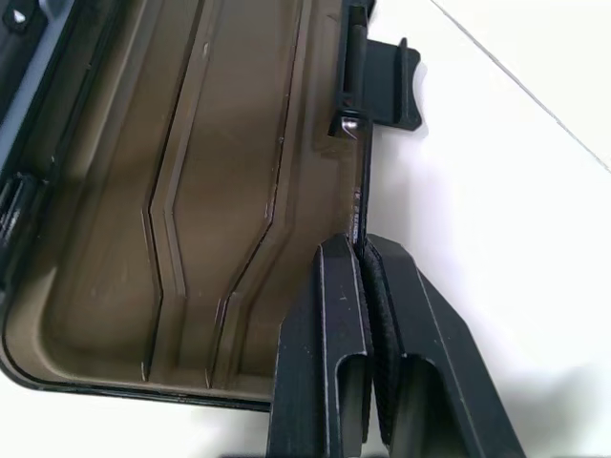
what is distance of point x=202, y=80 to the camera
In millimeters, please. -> About 120 mm.
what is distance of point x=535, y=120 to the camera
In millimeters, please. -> About 156 mm.
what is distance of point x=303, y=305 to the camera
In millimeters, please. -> About 67 mm.
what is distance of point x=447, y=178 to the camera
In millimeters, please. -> About 136 mm.
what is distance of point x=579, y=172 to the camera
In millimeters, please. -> About 148 mm.
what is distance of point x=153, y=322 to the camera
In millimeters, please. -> About 89 mm.
